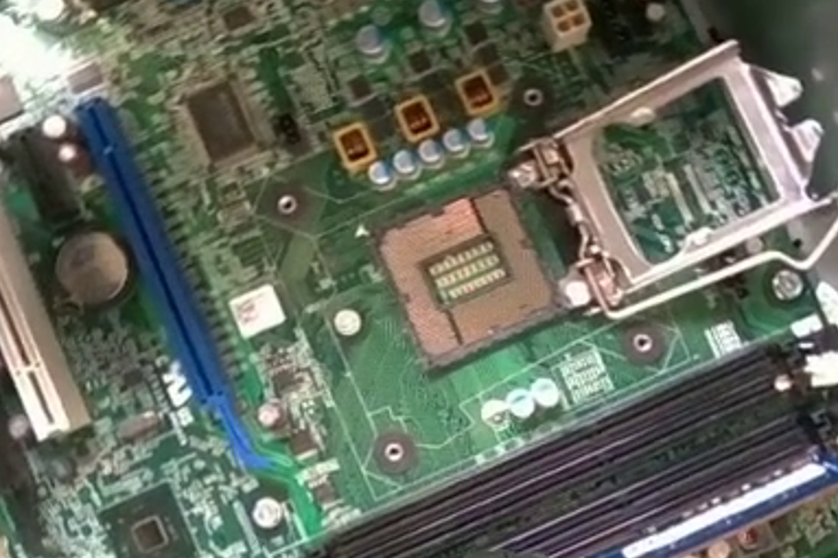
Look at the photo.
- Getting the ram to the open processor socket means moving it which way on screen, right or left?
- Left.
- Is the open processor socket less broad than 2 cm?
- No.
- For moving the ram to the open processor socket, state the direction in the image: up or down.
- Up.
